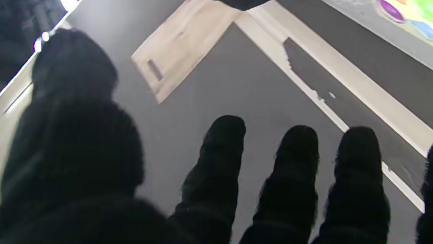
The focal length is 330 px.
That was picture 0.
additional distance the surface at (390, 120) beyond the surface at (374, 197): 39 cm
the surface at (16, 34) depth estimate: 333 cm
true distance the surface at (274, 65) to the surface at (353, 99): 18 cm
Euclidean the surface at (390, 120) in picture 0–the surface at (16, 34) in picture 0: 373 cm
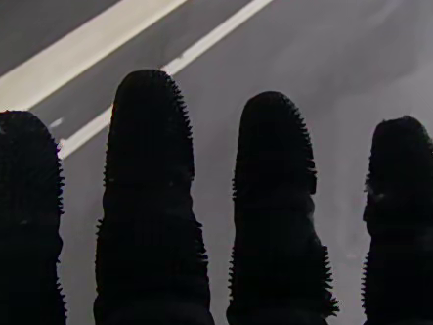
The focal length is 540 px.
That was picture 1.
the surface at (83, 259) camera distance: 58 cm
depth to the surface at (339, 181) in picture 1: 70 cm
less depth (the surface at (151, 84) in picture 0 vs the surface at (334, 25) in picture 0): the surface at (334, 25) in picture 0
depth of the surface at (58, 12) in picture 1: 56 cm
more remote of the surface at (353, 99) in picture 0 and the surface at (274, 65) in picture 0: the surface at (274, 65) in picture 0
